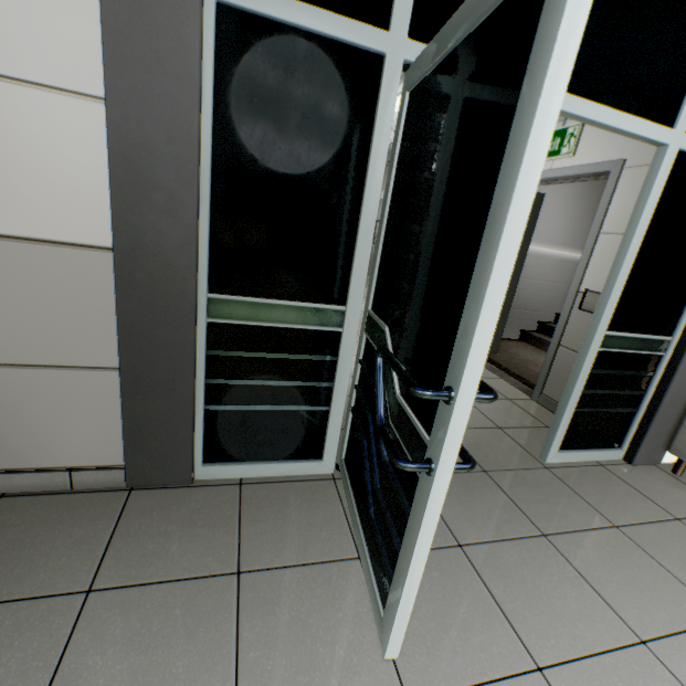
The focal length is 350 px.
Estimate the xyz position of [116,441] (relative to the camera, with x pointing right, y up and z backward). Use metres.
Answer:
(-1.04, -0.46, -1.63)

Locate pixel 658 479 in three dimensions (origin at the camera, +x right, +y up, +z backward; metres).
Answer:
(2.22, -0.96, -2.45)

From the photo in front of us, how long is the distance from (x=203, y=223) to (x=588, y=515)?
2505 mm

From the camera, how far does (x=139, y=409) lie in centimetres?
158

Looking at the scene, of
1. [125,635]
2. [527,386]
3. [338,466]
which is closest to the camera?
[125,635]

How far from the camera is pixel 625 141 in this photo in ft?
9.24

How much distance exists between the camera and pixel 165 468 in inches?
67.4

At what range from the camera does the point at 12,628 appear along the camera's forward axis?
110 centimetres

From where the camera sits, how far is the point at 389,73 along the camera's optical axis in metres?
1.42

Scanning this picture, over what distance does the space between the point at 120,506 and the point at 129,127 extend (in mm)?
1544

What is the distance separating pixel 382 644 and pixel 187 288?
1.49 metres

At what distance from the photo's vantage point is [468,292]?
2.79ft

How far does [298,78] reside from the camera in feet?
4.51

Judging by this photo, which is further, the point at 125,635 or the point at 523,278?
the point at 523,278

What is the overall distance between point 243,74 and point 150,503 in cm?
183

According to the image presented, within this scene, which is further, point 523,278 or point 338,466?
point 523,278

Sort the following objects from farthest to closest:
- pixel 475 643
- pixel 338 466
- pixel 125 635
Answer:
pixel 338 466
pixel 475 643
pixel 125 635

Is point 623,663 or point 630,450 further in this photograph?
point 630,450

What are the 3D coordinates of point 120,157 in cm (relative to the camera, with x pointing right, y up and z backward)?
(-79, 66, -127)

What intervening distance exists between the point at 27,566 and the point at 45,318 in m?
0.91

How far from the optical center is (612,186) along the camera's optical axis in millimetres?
2868

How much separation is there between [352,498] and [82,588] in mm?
1080

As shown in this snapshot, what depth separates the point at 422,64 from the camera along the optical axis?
4.28ft
